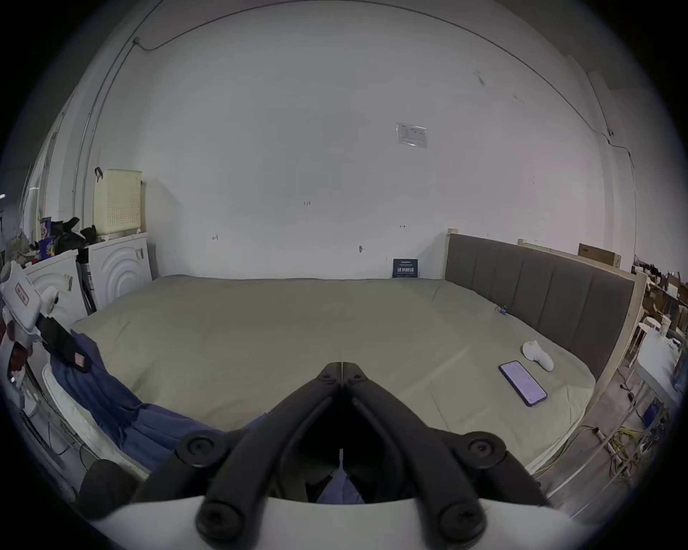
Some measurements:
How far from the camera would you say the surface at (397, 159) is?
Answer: about 113.9 centimeters
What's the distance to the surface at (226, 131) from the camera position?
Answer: about 100.8 centimeters
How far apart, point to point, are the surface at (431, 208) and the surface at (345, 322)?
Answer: about 99.2 centimeters
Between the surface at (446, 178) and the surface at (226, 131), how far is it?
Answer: about 154.7 centimeters
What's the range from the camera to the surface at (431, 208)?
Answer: about 123.2 centimeters
